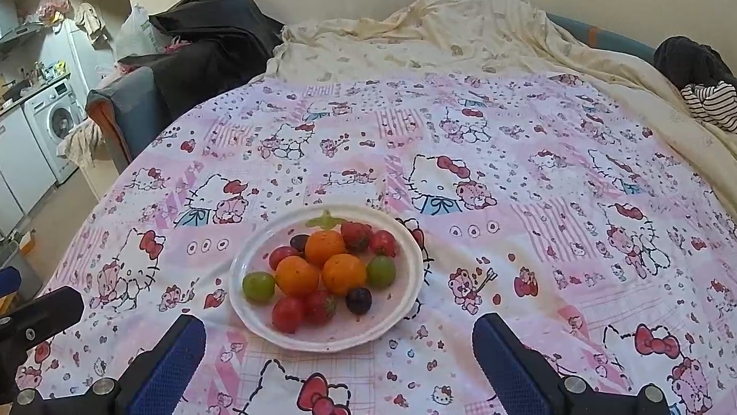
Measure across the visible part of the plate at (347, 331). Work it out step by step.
Physical size ≈ 19.4 cm
Edge pixels: (230, 278), (423, 278)
Size in pixels = 423 - 230 = 193 px
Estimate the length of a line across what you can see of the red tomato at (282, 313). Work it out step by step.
Physical size ≈ 2.9 cm
Edge pixels: (271, 312), (303, 317)
Size in pixels = √((303 - 271)² + (317 - 312)²) = 32 px
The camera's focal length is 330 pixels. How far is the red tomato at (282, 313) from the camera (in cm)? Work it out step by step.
Depth = focal length × physical size / size in pixels = 330 × 2.9 / 32 = 29.9 cm
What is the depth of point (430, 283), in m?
0.31
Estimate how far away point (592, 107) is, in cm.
56.6
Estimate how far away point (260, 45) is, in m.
1.09
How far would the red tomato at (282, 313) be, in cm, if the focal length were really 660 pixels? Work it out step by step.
Depth = focal length × physical size / size in pixels = 660 × 2.9 / 32 = 59.8 cm
